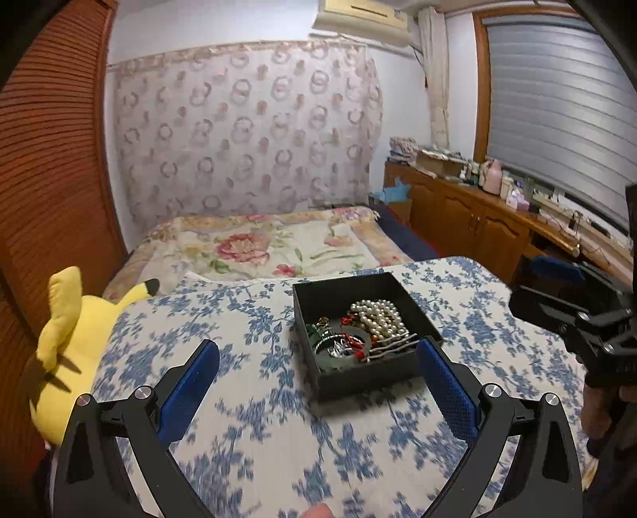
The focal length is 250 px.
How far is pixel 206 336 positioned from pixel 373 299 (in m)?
0.222

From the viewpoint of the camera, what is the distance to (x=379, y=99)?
1.754 m

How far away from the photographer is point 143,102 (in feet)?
3.988

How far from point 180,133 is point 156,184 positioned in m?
0.475

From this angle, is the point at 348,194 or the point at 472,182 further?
the point at 348,194

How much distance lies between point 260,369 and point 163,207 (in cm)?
207.7

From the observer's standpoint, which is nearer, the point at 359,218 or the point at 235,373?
the point at 235,373

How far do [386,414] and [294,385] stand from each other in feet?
0.322

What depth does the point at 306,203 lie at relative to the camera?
2150 mm

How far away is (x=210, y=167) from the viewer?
172.7 centimetres

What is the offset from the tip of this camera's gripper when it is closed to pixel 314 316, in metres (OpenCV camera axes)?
(-0.004, 0.023, 0.176)

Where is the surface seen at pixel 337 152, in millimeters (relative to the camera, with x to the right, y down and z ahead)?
(172, -1029, 1951)

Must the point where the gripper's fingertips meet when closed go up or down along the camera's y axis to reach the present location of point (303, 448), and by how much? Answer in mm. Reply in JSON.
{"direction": "down", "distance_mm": 120}

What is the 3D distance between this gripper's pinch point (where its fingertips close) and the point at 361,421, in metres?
0.133

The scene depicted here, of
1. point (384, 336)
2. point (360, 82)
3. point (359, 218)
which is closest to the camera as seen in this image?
point (384, 336)

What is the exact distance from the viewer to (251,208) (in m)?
2.022

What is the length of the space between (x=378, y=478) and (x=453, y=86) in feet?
8.201

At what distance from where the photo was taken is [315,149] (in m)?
1.897

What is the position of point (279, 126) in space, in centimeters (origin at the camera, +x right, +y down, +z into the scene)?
(-31.1, -117.0, 172.3)

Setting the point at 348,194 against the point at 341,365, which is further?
the point at 348,194

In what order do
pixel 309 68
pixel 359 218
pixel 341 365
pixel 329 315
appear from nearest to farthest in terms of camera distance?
1. pixel 341 365
2. pixel 329 315
3. pixel 359 218
4. pixel 309 68

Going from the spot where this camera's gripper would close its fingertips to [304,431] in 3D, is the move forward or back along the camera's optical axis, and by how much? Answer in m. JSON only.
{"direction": "forward", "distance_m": 0.059}

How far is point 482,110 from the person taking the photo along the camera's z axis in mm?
1293

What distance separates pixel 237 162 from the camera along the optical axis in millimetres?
1780

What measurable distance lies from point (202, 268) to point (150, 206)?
1.381m

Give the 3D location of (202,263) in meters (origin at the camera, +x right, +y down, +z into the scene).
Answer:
(-0.481, -0.030, 0.937)

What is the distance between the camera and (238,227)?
49.74 inches
